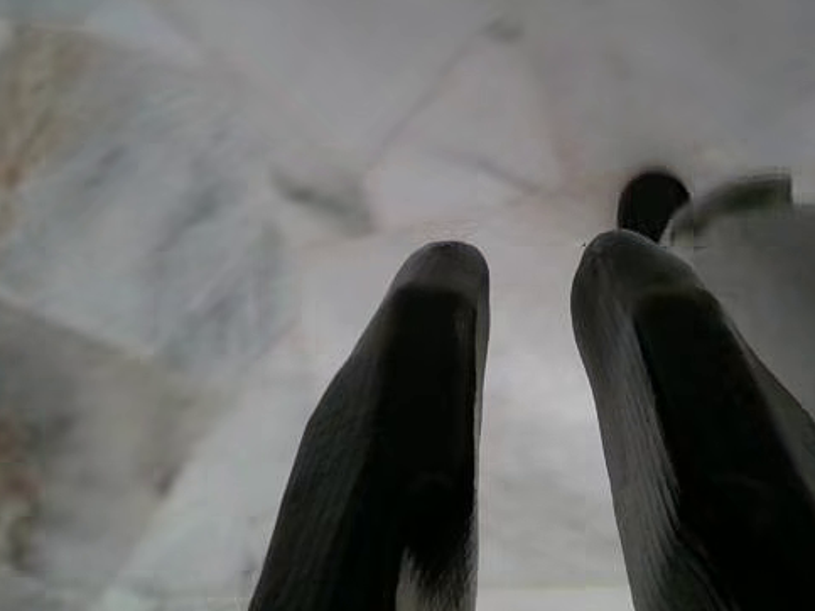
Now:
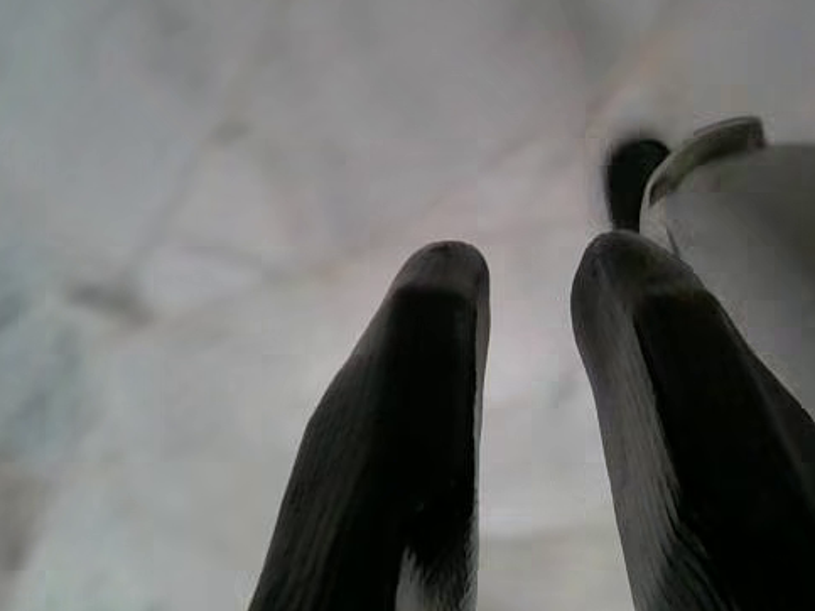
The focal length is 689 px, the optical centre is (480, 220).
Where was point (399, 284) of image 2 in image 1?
on the gripper
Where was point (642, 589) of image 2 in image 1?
on the gripper
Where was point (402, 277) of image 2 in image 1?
on the gripper
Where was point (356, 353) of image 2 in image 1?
on the gripper
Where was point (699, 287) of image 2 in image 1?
on the gripper
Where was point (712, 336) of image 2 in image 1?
on the gripper
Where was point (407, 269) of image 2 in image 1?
on the gripper
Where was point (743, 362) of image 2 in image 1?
on the gripper
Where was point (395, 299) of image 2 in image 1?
on the gripper
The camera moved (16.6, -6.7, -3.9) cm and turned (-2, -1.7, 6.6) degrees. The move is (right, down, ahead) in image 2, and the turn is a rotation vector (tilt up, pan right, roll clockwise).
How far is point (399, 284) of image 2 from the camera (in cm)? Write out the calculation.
In image 1: it moves with the camera, so can't triangulate
Estimated depth ~ 8.3 cm
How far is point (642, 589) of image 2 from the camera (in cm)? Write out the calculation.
In image 1: it moves with the camera, so can't triangulate
Estimated depth ~ 7.2 cm
